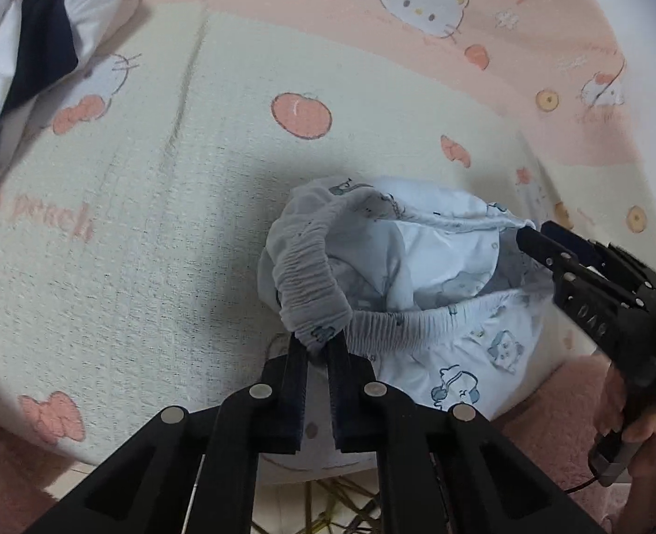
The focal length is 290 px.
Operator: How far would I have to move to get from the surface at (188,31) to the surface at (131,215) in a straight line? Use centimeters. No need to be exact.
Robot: 24
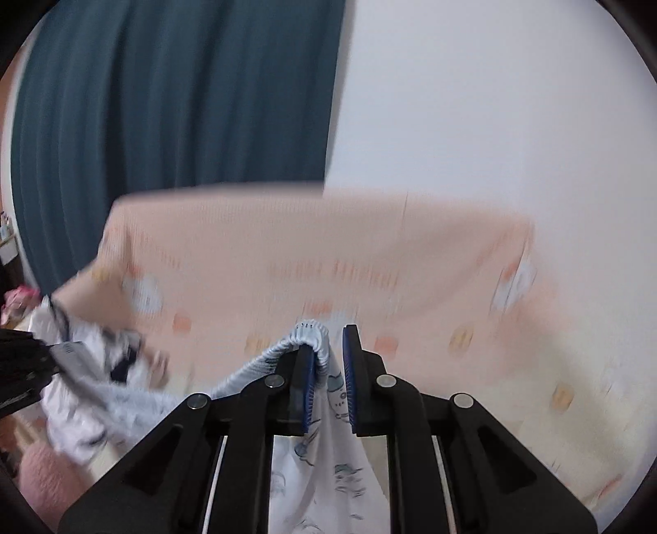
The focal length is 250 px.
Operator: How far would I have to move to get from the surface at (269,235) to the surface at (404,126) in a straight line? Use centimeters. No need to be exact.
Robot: 47
